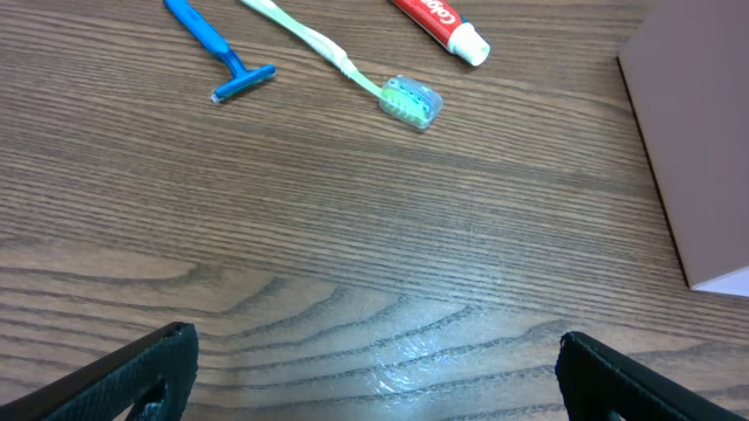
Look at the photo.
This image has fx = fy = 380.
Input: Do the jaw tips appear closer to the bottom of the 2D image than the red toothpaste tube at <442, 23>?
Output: Yes.
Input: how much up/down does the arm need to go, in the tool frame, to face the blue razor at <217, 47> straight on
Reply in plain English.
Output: 6.1 cm up in the wrist view.
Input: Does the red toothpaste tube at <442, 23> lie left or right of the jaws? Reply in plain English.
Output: That's right.
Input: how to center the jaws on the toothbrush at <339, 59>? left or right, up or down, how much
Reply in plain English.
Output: The offset is 2.3 cm to the left and 5.3 cm up.
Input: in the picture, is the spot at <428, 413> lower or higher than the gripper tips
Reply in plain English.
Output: The spot at <428, 413> is lower in the picture.
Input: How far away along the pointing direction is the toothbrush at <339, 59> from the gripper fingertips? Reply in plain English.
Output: 19.4 cm ahead.
